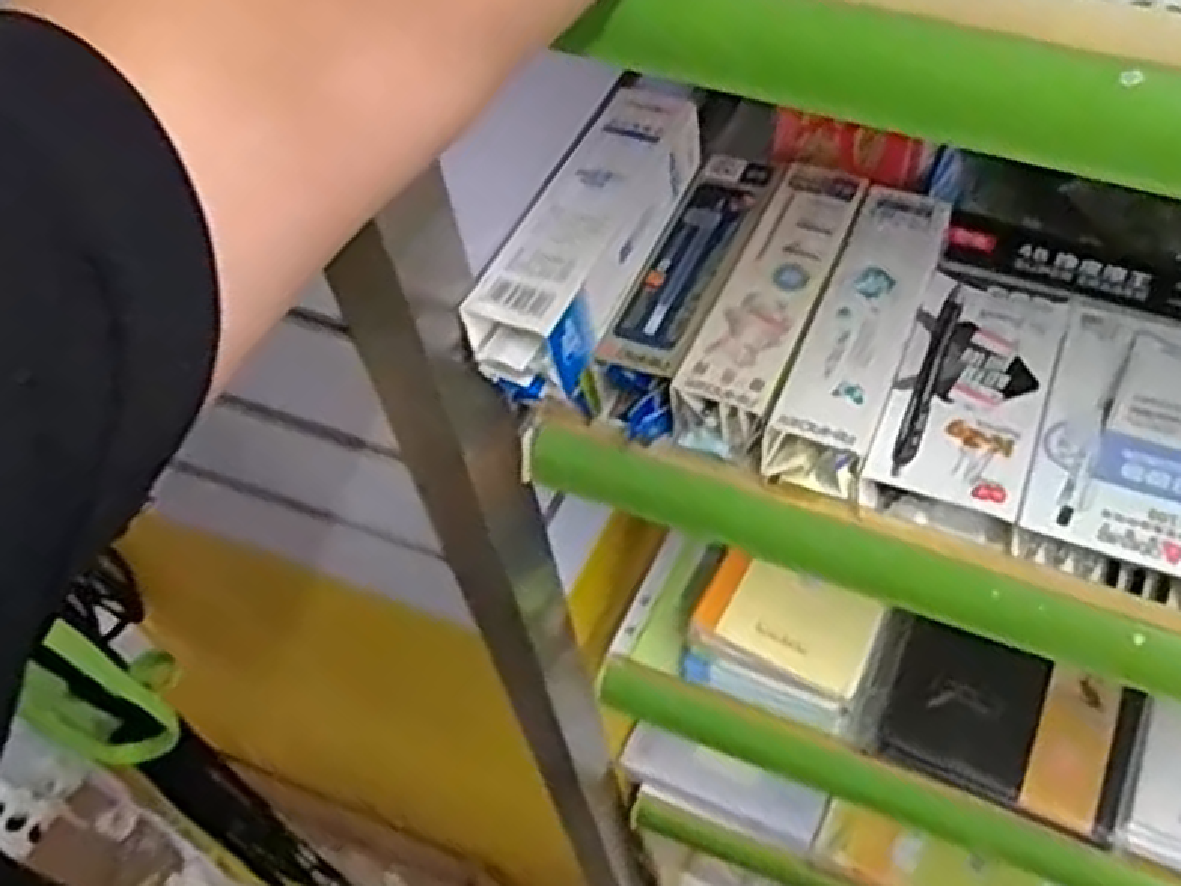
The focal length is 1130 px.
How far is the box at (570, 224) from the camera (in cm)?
56.6
